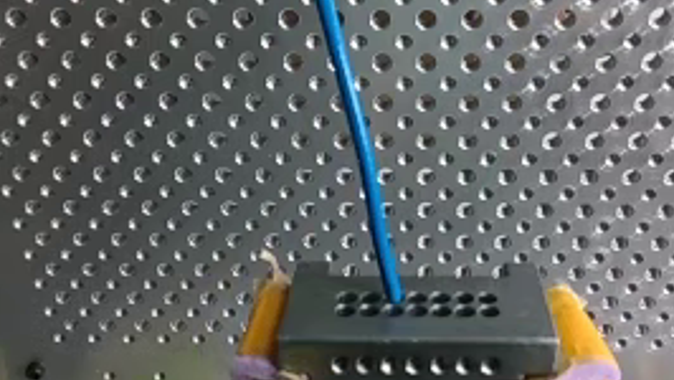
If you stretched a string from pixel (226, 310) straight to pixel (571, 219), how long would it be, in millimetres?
About 191 mm, straight-line.
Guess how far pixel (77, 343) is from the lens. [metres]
Its depth is about 0.45 m.
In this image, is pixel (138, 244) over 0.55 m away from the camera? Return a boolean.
False
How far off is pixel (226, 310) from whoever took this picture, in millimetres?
That's 423 mm.
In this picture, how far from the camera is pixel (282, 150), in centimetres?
Somewhere near 36 cm.
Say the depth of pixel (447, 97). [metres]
It's about 0.34 m away.
